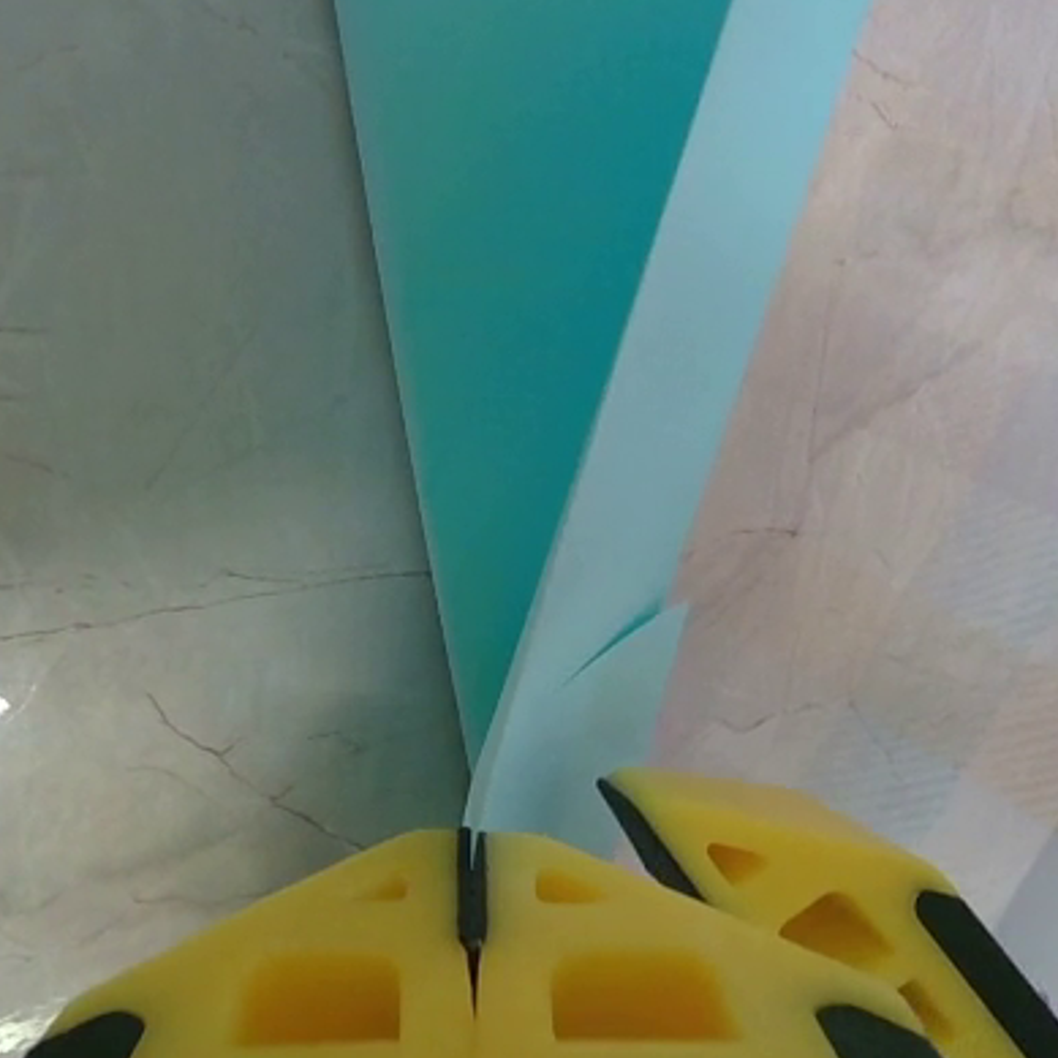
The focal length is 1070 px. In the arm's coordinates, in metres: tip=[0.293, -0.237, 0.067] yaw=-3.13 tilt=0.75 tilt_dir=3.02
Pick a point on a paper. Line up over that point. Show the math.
Paper: pixel (523, 240)
Going straight down, the gripper lands at: (182, 631)
Error right in the picture ≈ 0.049 m
Error up in the picture ≈ 0.035 m
Picture right, in the arm's axes = (cos(yaw), sin(yaw)) = (cos(-3.13), sin(-3.13)) = (-1.000, -0.012)
Picture up, in the arm's axes = (-sin(yaw), cos(yaw)) = (0.012, -1.000)
Move = error right × picture right + error up × picture up = 0.049 × (-1.000, -0.012) + 0.035 × (0.012, -1.000) = (-0.049, -0.036) m
Goal = tip + move = (0.293, -0.237) + (-0.049, -0.036) = (0.244, -0.273) m
Distance to move = √((-0.049)² + (-0.036)²) = 0.061 m
Already lined up (within 0.02 m)? 0.061 ≥ 0.02, so no
